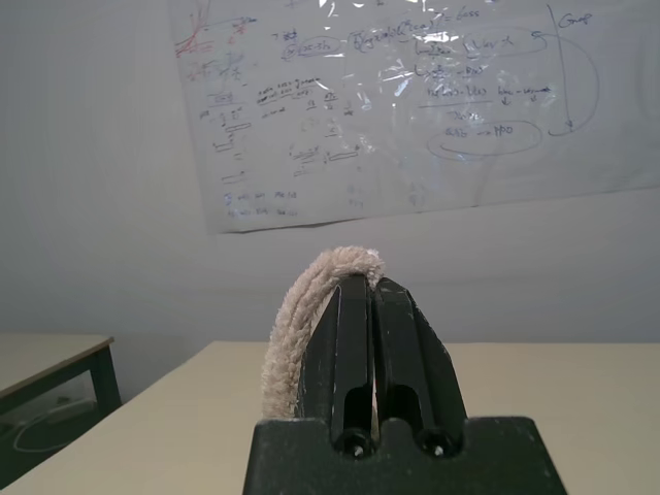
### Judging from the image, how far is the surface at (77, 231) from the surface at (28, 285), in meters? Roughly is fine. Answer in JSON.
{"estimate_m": 0.42}

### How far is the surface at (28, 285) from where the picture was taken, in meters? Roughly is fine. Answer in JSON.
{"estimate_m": 1.77}

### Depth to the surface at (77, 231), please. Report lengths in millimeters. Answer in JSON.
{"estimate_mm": 1625}

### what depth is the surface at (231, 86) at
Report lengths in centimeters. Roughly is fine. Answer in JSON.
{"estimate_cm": 129}

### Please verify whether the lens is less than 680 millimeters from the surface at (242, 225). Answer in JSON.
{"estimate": false}

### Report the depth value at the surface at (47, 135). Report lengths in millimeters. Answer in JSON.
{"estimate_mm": 1564}

